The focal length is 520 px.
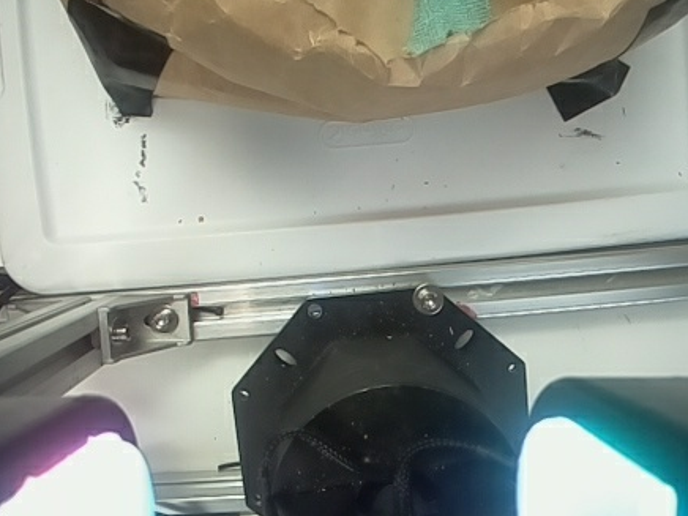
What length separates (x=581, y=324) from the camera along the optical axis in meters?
0.318

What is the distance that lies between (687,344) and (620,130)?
0.139 meters

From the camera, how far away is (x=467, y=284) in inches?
12.17

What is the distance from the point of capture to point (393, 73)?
0.561ft

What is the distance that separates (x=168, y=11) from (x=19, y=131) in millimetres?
193

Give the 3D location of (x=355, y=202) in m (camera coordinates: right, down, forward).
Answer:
(0.007, -0.032, 0.303)

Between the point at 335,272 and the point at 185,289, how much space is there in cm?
8.9

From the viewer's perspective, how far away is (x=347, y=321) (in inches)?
11.01

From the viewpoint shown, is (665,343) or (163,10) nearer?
(163,10)

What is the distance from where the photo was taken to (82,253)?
0.300 metres

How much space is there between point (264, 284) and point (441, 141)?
133 millimetres

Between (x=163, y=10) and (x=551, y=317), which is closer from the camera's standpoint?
(x=163, y=10)

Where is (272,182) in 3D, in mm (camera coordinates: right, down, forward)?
(-41, -44, 300)

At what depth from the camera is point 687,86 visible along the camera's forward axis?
31.4cm

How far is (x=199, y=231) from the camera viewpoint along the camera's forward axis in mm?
299

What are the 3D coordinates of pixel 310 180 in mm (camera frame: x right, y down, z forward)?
(-19, -45, 301)

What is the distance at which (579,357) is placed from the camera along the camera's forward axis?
1.045ft

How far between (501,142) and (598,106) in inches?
2.55

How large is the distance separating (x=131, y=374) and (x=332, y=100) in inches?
9.16

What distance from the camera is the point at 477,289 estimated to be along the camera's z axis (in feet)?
1.018

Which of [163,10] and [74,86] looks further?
[74,86]
